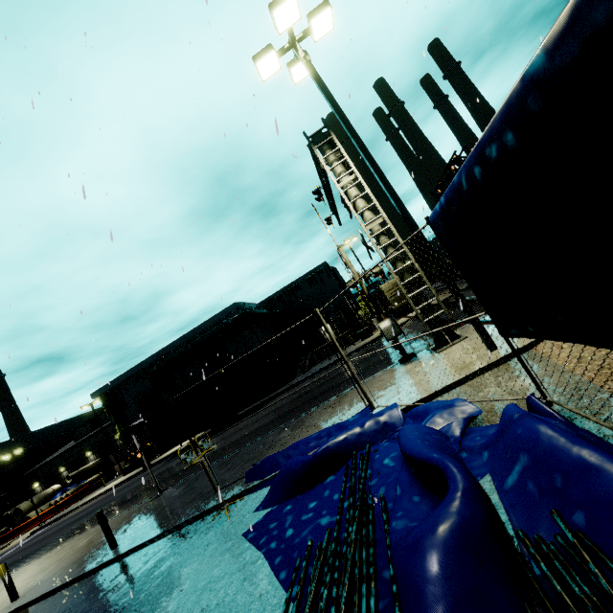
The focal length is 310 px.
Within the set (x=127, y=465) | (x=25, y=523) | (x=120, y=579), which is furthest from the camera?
(x=25, y=523)

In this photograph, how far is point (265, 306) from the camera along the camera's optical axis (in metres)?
43.1

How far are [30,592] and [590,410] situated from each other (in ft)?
52.2

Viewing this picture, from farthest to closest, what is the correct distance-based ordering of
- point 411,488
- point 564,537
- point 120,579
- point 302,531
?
point 120,579 → point 302,531 → point 411,488 → point 564,537

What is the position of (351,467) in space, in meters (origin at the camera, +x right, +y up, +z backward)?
(0.81, -2.93, -5.57)

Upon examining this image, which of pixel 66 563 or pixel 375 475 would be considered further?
pixel 66 563

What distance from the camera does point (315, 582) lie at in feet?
10.9

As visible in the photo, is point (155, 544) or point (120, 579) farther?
point (155, 544)

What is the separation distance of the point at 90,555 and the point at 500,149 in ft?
48.9

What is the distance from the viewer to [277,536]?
4.93 m

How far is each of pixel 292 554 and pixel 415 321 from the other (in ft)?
70.4

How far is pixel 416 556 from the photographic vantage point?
246 centimetres

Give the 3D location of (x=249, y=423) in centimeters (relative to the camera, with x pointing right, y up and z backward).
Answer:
(-402, -827, -2161)

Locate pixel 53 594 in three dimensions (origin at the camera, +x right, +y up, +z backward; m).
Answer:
(-7.27, -8.26, -8.80)

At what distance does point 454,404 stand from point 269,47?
32.5 ft

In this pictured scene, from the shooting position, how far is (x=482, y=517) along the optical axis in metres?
2.61

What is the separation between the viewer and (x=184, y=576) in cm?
556

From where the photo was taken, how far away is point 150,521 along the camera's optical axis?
9.92 meters

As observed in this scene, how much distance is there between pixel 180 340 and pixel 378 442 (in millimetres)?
33090

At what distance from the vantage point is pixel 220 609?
412cm

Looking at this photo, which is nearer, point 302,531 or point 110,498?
point 302,531

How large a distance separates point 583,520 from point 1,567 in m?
15.9

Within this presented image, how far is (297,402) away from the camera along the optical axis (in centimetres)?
1862
